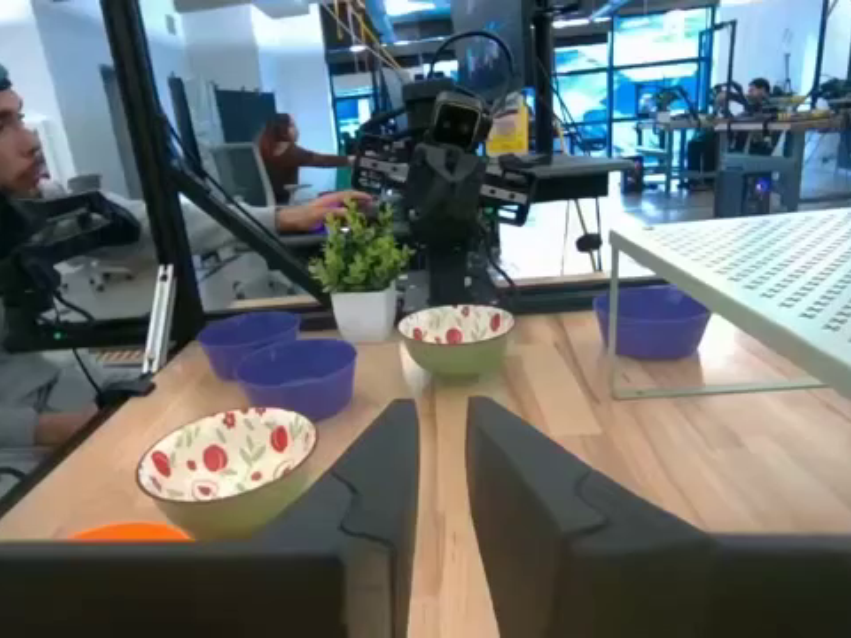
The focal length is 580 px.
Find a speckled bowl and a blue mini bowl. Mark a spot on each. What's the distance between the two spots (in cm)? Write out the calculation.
Speckled bowl: at (222, 472), depth ≈ 40.6 cm
Blue mini bowl: at (245, 334), depth ≈ 69.1 cm
Difference across the image ≈ 10.7 cm
Depth difference = 69.1 − 40.6 = 28.5 cm
Total distance = √(difference across the image² + depth difference²) = √(10.7² + 28.5²) = 30.4 cm
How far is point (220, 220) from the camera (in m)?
0.753
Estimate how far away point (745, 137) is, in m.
4.039
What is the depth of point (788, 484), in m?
0.379
